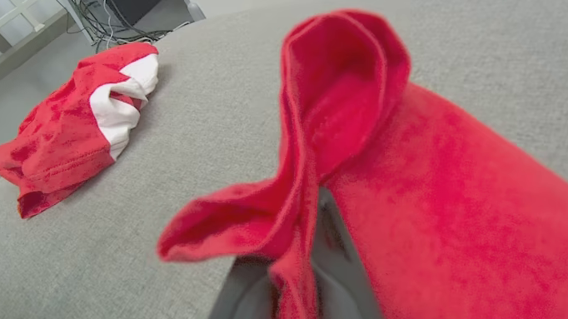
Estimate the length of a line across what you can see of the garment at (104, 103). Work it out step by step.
Real span ≈ 18.1 cm
Edge pixels: (20, 189), (157, 50)
Apparent span = √((157 − 20)² + (189 − 50)²) = 195 px
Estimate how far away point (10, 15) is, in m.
2.859
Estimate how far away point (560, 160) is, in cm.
16.9
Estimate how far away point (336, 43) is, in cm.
10.3
